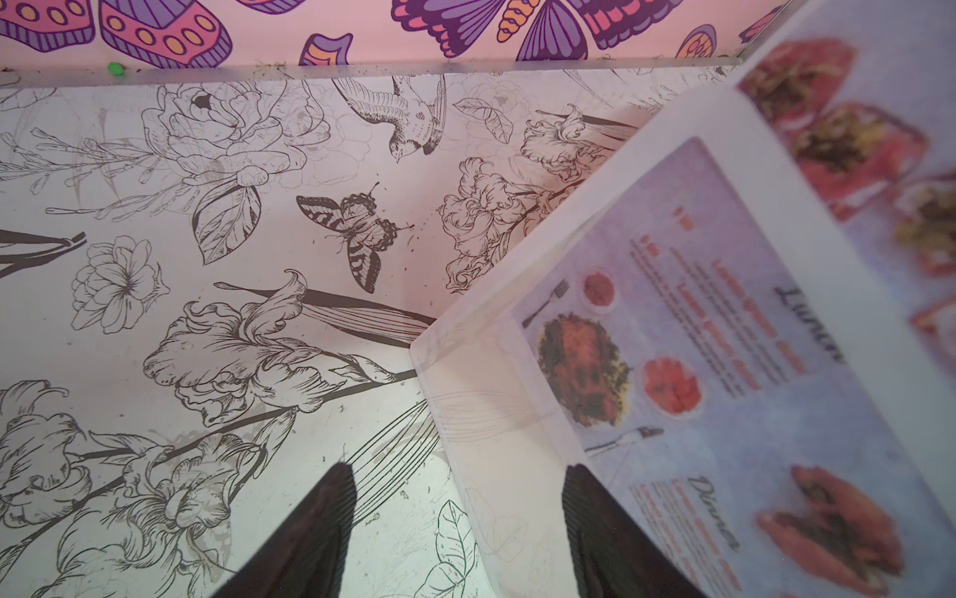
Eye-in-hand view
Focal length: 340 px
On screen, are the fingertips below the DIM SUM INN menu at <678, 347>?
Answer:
Yes
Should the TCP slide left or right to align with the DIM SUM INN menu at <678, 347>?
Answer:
Right
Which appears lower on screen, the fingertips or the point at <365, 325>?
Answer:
The fingertips
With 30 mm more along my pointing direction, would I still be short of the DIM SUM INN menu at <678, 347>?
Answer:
No
